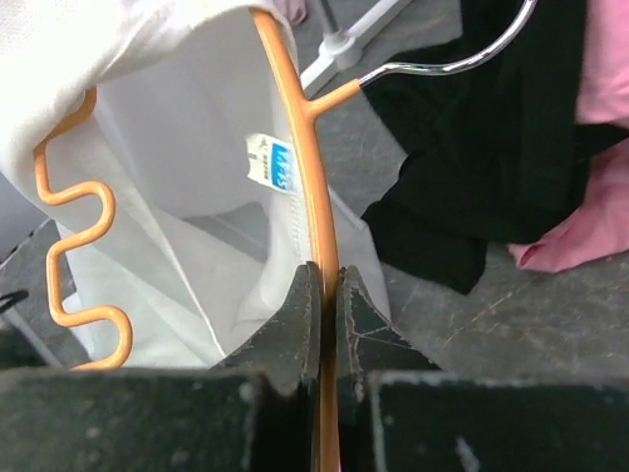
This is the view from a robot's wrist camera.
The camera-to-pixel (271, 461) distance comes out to 4 centimeters.
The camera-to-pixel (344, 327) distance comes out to 10 centimeters.
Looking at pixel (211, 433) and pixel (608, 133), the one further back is pixel (608, 133).
